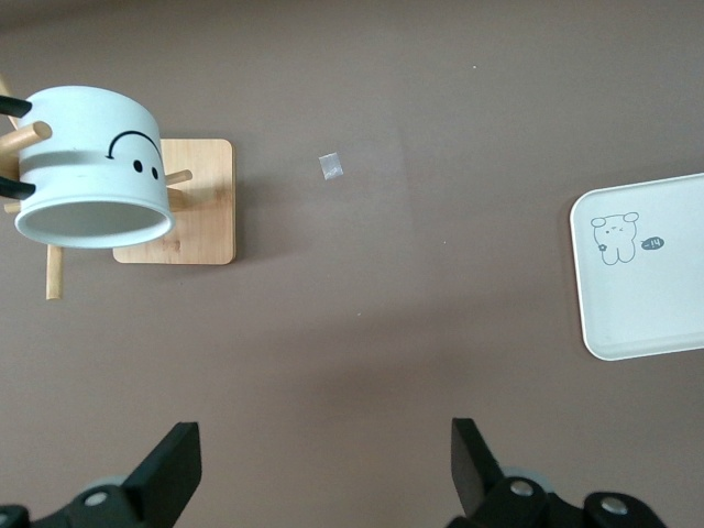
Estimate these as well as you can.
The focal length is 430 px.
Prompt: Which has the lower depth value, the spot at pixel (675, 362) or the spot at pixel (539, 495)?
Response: The spot at pixel (539, 495).

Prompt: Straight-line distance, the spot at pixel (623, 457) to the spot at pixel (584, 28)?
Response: 55.2 cm.

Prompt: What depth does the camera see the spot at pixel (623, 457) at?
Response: 55.9 cm.

